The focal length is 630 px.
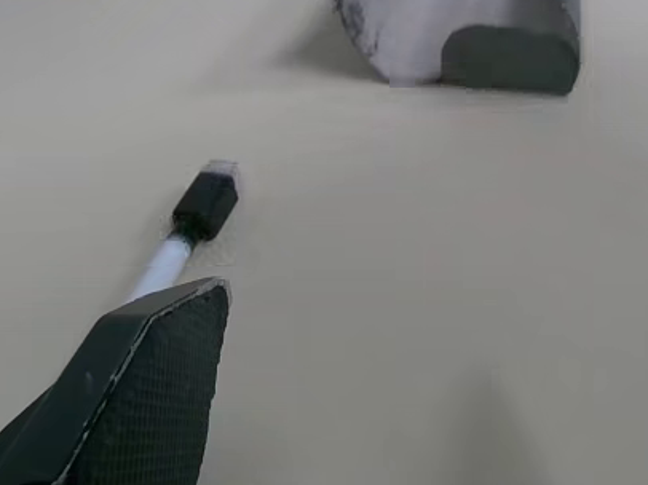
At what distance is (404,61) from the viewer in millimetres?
273

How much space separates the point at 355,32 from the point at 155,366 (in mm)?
208

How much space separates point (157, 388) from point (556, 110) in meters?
0.215

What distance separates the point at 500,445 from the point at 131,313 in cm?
9.4

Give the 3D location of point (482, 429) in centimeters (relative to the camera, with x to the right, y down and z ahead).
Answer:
(3.7, 4.4, 14.2)

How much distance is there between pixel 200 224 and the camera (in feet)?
0.655

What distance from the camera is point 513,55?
0.814 ft

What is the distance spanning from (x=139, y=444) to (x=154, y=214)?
15.3cm

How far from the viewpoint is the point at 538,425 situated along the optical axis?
0.141 meters

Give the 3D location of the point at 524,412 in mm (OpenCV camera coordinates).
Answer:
(47, 40, 144)

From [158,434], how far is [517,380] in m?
0.101

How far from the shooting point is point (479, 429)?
0.142 meters

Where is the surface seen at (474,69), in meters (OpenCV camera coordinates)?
(0.063, -0.072, 0.258)

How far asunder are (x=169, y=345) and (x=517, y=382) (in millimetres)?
99

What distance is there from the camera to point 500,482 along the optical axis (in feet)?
0.433

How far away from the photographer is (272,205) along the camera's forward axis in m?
0.214

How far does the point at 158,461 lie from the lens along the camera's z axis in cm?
7.5

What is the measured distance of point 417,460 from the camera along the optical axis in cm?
13.8
